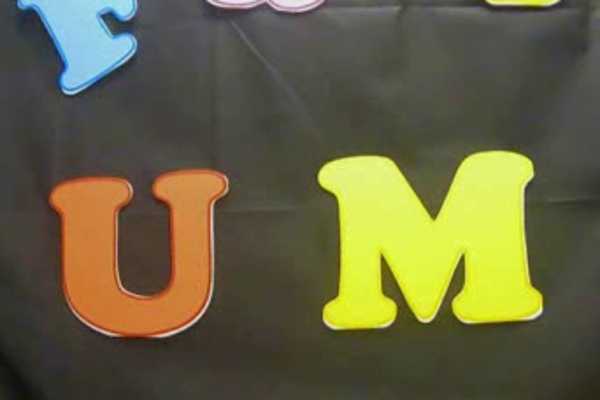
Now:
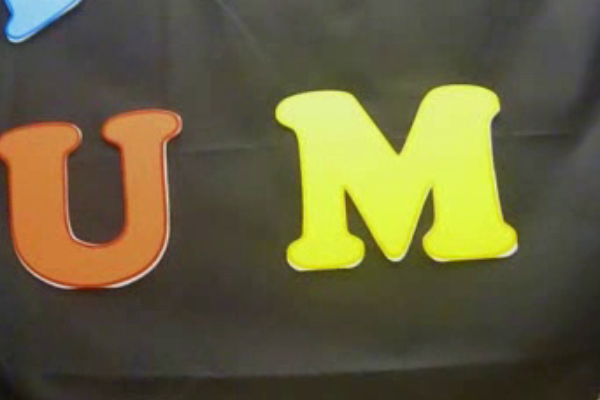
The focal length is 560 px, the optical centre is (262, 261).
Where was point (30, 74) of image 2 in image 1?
[83, 126]
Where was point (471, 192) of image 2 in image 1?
[501, 257]
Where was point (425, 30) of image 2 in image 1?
[464, 96]
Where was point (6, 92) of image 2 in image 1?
[60, 142]
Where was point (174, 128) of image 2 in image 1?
[221, 189]
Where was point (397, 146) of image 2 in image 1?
[433, 212]
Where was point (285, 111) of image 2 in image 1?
[327, 175]
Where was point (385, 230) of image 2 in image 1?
[417, 293]
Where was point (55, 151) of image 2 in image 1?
[106, 205]
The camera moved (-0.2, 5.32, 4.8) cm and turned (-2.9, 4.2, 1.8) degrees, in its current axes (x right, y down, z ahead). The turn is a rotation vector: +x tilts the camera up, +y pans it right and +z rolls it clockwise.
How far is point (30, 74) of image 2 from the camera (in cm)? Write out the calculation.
Same point in image 1: (83, 126)
Lens distortion: too large to triangulate
Depth by eye ≈ 81.7 cm
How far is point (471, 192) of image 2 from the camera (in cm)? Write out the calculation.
Same point in image 1: (501, 257)
Lens distortion: too large to triangulate
Depth by eye ≈ 75.7 cm
